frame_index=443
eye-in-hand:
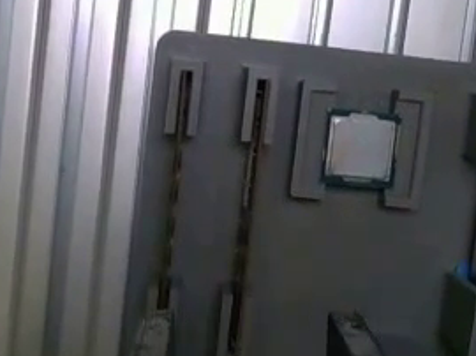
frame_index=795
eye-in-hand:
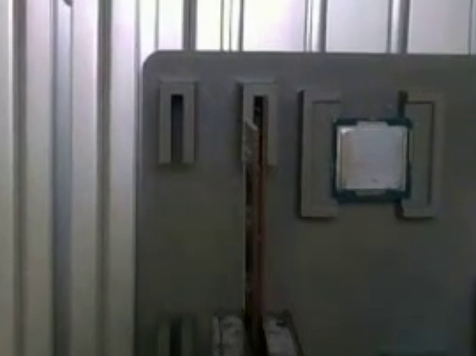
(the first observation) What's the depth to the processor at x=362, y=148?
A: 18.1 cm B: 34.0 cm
B
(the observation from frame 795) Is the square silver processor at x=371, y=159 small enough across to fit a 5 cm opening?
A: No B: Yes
B
